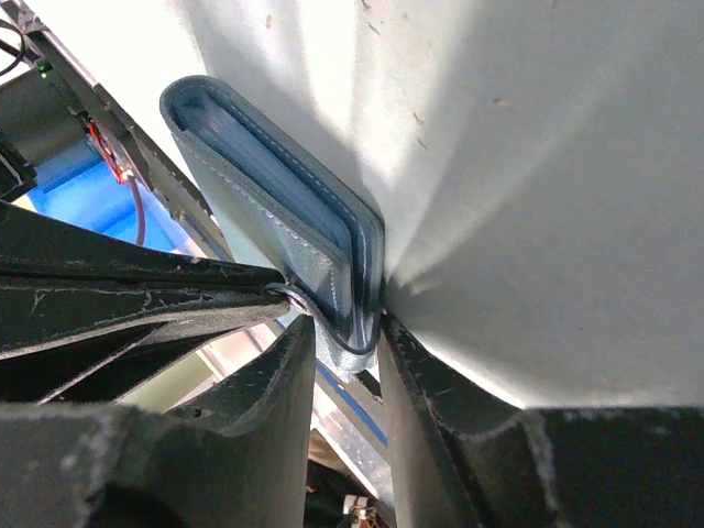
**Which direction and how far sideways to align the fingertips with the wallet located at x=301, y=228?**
Best guess: 1.1cm to the left.

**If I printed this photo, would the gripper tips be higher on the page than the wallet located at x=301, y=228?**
No.

